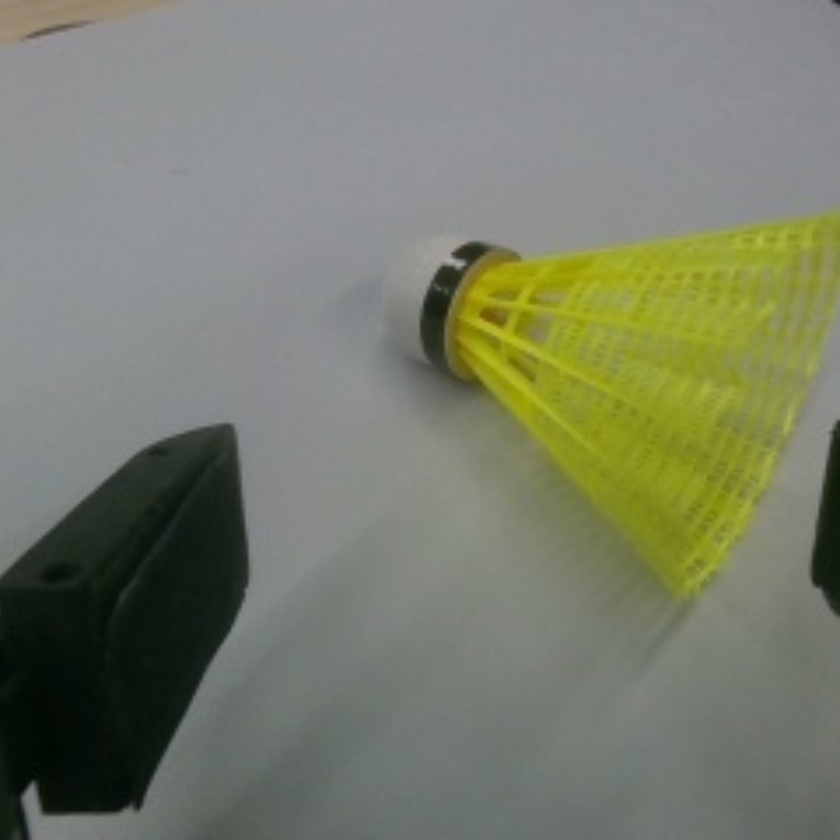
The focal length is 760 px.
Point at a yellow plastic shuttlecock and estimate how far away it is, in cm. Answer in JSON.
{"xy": [642, 344], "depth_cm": 11.1}
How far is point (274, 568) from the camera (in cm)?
13.0
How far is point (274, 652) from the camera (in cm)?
12.2
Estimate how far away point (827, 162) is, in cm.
23.3
